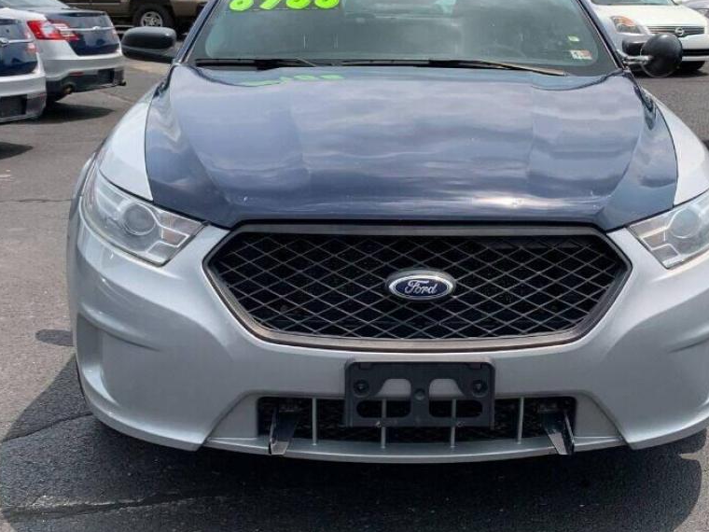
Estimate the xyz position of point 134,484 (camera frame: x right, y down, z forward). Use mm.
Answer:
(-661, 658, 3483)

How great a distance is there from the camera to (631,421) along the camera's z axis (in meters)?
2.99

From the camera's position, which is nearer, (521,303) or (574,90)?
(521,303)

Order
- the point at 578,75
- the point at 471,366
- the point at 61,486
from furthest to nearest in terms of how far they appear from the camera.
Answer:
1. the point at 578,75
2. the point at 61,486
3. the point at 471,366

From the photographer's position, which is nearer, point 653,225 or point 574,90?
point 653,225

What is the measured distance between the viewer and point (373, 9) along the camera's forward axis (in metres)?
4.51

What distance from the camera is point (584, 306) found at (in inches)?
115

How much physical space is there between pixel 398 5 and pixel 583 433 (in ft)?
7.20

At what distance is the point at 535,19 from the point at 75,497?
2.55 metres

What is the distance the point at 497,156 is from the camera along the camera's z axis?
10.2ft

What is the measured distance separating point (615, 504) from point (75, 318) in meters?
1.66

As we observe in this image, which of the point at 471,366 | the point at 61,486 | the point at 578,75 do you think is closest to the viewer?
the point at 471,366

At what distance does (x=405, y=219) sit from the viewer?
9.39 feet

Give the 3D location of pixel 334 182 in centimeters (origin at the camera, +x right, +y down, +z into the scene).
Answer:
(-5, -22, 296)

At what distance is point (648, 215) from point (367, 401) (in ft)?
3.00

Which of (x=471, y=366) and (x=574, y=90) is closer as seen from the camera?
(x=471, y=366)

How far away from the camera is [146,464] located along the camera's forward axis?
3.61 metres

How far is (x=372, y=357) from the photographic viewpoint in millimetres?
2819

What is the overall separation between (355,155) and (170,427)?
88 cm

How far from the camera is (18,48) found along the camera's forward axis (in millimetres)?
9768

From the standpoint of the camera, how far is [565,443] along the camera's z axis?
116 inches

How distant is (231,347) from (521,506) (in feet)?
3.41

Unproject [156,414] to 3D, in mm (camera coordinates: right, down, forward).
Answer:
(-524, 392, 3042)
